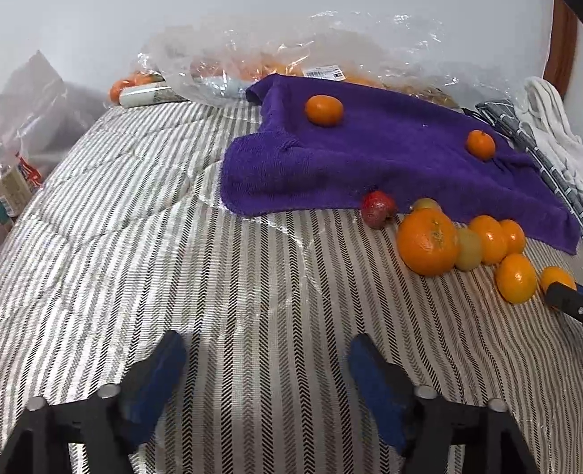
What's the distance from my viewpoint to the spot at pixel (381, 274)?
151 mm.
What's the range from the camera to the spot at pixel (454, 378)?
107 mm.
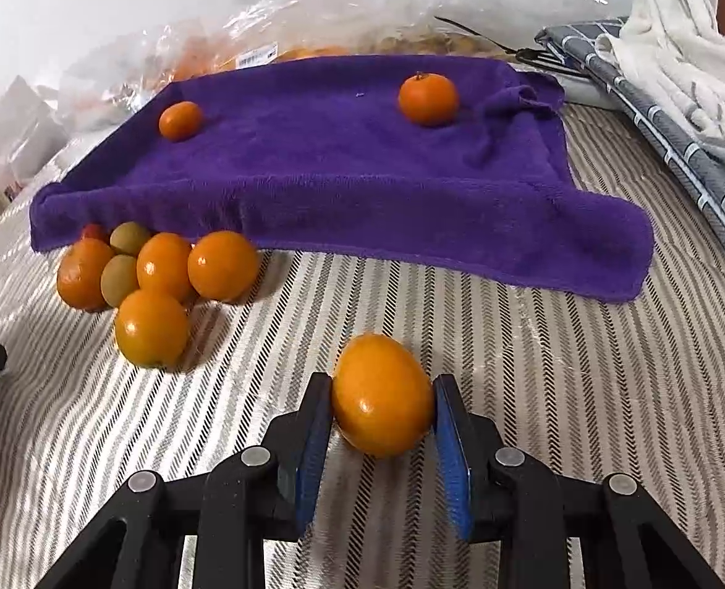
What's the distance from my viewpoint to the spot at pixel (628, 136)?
243 mm.
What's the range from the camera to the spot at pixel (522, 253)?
150 mm.
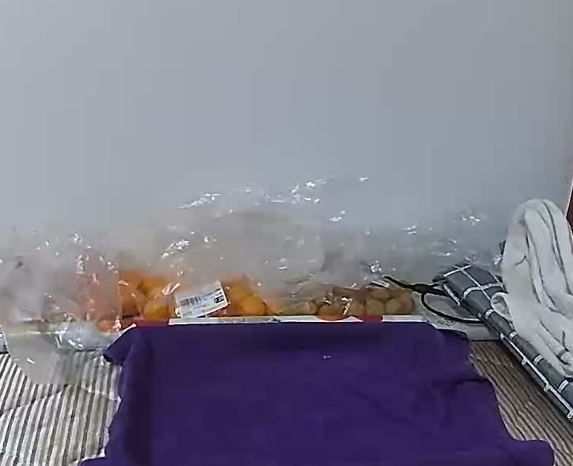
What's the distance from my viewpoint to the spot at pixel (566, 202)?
764 mm.
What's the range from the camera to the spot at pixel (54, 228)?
569 mm.
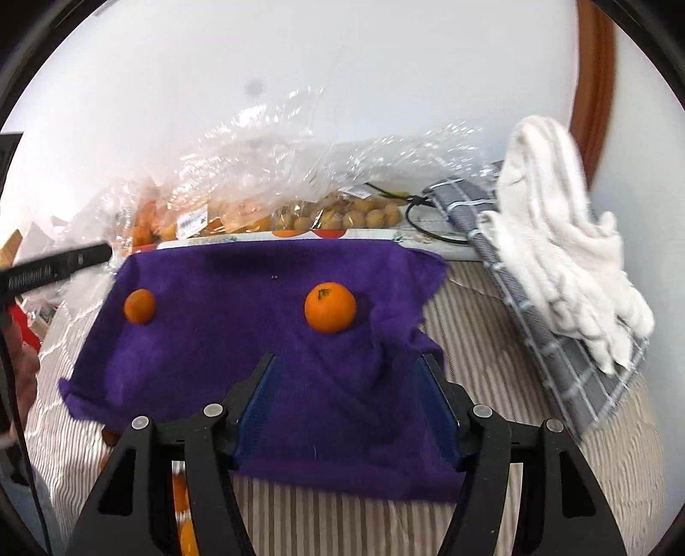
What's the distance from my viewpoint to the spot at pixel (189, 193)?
299 mm.
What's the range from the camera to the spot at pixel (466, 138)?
249 mm.
